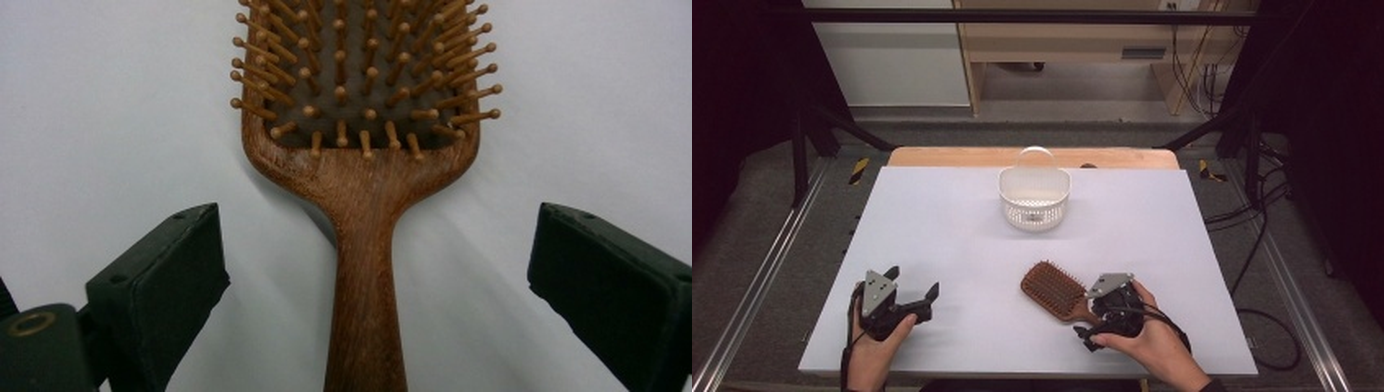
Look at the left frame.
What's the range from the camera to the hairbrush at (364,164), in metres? It's about 0.115 metres away.
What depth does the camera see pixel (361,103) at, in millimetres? That's 115 millimetres.
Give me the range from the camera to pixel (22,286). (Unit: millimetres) Around 116 millimetres.
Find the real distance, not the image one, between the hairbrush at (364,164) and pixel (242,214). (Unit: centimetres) Estimated: 4.8 centimetres.
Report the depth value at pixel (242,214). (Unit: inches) Depth: 5.0 inches.
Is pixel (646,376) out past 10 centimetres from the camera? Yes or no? No.
